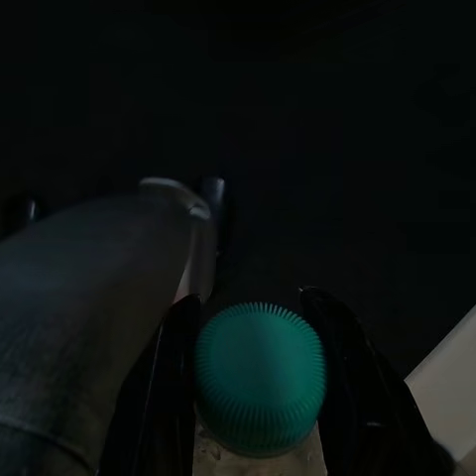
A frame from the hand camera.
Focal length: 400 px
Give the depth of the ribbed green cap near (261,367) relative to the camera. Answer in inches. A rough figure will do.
3 inches
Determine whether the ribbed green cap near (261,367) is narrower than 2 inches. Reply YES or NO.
YES
